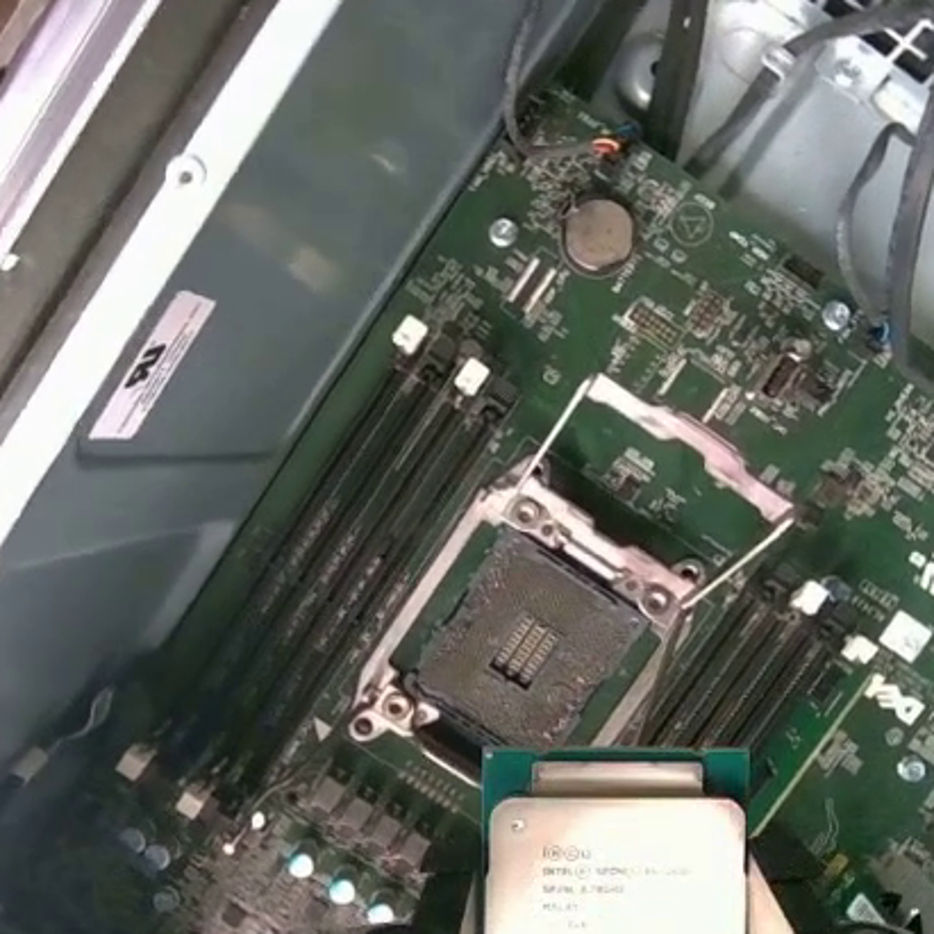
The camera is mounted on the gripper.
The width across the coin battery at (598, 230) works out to 2.0 cm.
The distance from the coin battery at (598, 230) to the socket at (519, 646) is 12.5 cm.
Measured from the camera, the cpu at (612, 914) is 14.4 cm away.
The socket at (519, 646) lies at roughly 27.4 cm from the camera.
